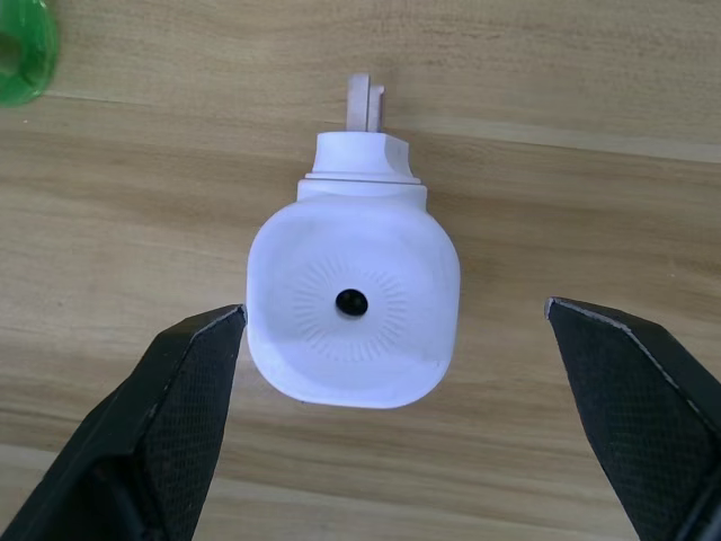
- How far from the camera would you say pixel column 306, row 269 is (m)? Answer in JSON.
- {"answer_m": 0.101}
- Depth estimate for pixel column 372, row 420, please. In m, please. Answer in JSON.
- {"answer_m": 0.158}
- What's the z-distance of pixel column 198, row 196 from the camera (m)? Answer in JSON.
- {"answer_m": 0.144}
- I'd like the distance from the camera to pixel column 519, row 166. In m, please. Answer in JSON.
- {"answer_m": 0.135}
